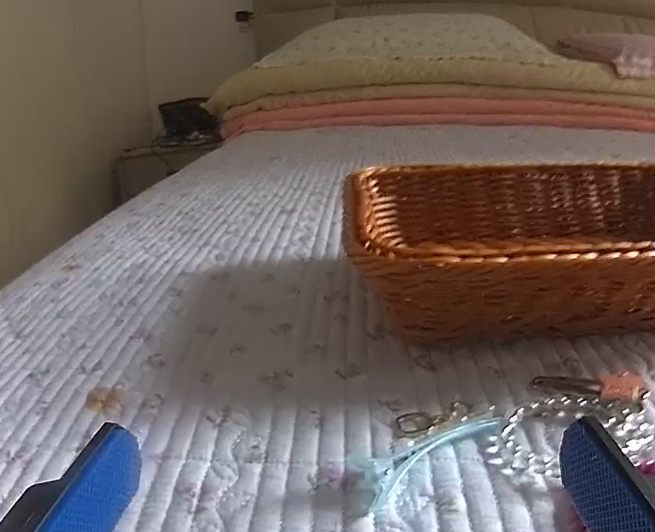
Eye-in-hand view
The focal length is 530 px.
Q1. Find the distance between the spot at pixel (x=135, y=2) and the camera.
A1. 1815 millimeters.

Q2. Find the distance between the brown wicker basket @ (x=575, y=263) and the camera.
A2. 216 millimeters.

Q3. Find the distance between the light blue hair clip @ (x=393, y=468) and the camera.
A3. 193 millimeters.

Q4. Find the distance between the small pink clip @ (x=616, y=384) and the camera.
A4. 208 millimeters.

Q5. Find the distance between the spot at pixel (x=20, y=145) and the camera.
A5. 1244 millimeters.

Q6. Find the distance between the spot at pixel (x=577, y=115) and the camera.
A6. 1121 millimeters.

